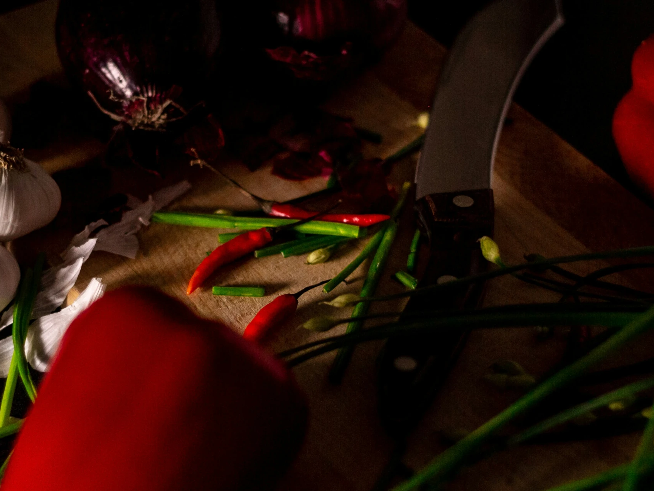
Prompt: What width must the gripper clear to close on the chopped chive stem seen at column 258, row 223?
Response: 0.5 cm

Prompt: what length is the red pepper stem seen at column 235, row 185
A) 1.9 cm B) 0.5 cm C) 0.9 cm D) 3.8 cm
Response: D

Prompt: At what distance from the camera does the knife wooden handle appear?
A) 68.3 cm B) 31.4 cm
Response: B

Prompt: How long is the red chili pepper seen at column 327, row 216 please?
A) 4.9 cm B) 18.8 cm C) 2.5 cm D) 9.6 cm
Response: A

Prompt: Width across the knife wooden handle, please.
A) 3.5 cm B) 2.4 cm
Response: B

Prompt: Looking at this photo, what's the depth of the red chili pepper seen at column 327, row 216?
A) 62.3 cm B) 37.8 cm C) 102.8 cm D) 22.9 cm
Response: B

